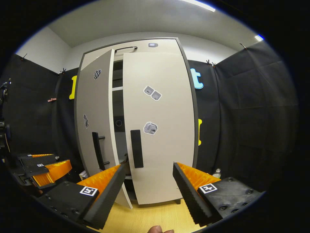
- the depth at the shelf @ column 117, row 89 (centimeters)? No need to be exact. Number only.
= 41
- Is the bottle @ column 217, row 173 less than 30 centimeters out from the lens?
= No
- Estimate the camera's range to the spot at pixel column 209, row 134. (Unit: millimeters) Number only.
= 1069
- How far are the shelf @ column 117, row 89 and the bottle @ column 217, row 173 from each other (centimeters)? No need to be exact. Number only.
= 86
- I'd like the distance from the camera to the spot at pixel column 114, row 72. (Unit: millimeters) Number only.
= 499
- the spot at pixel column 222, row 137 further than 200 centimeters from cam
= No
